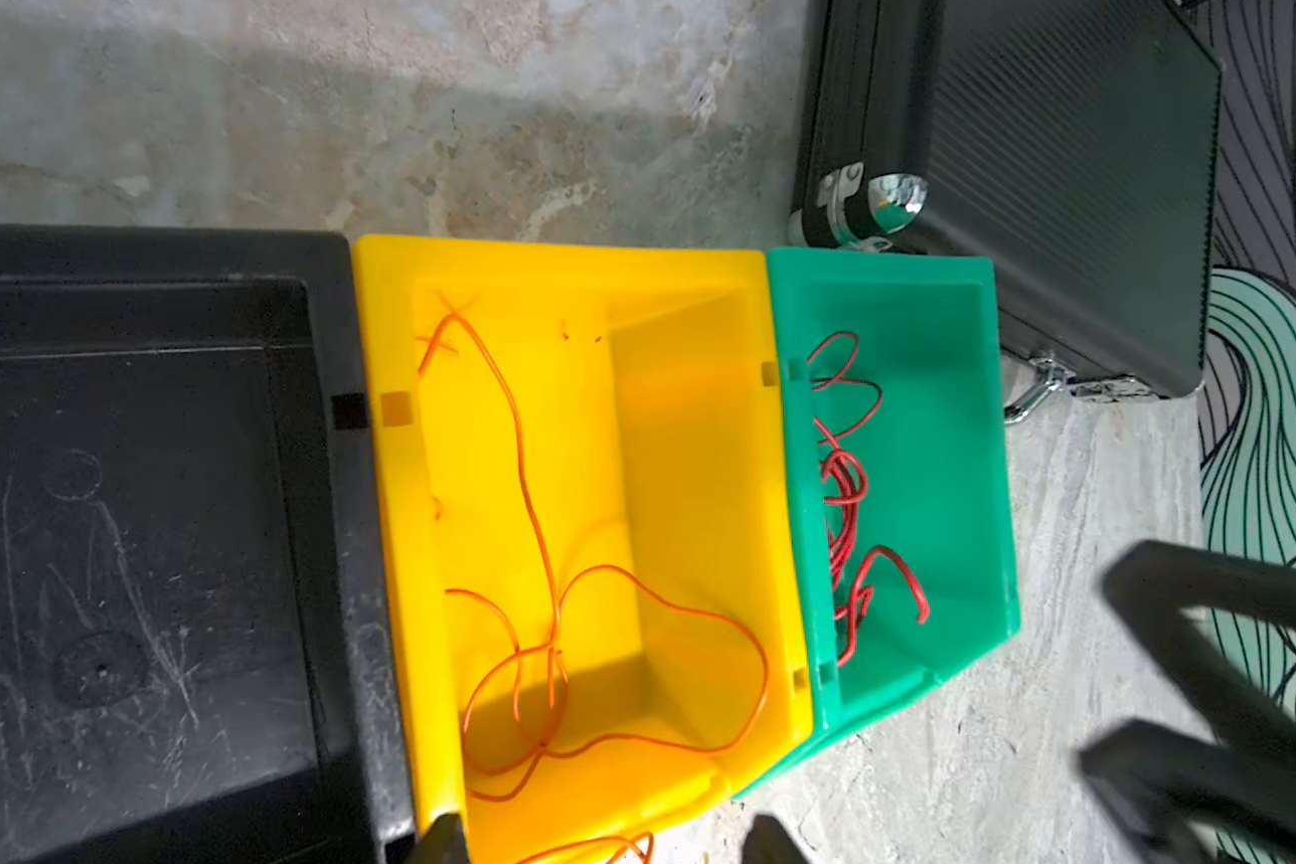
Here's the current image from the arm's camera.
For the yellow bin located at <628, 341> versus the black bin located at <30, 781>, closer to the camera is the black bin.
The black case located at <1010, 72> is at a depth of 297 millimetres.
